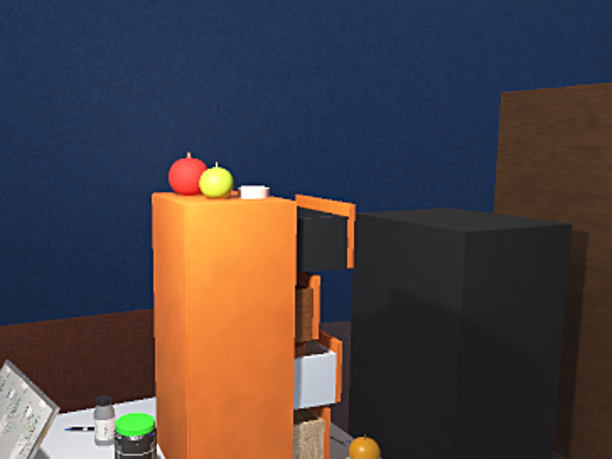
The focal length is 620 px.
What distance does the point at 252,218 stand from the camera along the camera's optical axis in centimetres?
110.0

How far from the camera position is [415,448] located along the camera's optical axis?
2404 mm

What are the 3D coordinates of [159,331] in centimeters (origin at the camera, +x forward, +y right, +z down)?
(126.5, -30.8, 21.5)

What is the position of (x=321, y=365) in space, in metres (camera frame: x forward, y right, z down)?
(1.223, 0.028, 0.268)

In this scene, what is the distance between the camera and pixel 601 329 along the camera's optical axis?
2584 mm

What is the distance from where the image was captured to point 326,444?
1250 millimetres

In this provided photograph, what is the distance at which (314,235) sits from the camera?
1178 millimetres

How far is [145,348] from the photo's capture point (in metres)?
1.842

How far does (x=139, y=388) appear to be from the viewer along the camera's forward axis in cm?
184.6

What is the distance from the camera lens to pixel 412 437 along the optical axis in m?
2.418

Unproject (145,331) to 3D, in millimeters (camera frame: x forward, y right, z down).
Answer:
(1835, -489, 313)

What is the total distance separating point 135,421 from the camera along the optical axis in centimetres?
117.1
